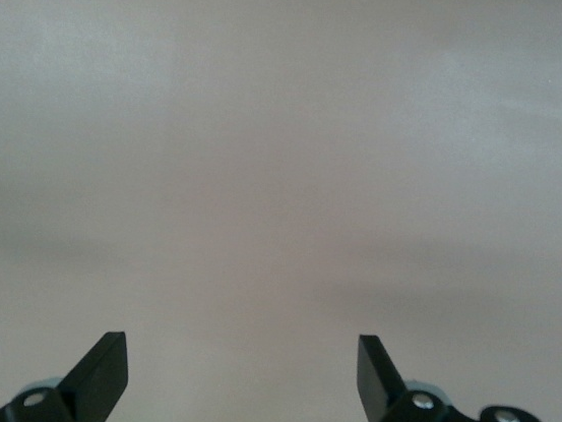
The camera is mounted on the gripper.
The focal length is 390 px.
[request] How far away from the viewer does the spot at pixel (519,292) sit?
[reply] About 597 millimeters
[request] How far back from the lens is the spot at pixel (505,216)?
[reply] About 573 millimeters
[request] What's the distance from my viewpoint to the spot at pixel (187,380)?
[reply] About 609 millimeters
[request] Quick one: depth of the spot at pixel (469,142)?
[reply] About 552 millimeters
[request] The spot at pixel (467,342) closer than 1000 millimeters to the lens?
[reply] Yep
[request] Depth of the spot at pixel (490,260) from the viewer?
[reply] About 586 millimeters
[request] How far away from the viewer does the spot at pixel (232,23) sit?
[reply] About 511 millimeters
